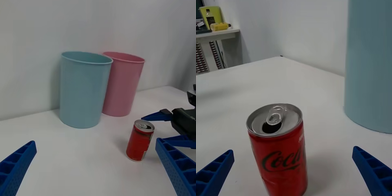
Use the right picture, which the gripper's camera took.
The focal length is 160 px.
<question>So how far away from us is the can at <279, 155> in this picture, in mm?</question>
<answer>about 137 mm</answer>
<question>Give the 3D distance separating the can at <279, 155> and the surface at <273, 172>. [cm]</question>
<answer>about 2.3 cm</answer>
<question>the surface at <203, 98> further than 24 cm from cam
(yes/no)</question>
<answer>yes</answer>
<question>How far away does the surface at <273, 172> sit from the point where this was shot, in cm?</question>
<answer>about 14.7 cm</answer>
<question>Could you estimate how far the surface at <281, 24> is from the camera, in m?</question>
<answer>about 0.760 m</answer>
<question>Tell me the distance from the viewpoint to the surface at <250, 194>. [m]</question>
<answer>about 0.187 m</answer>
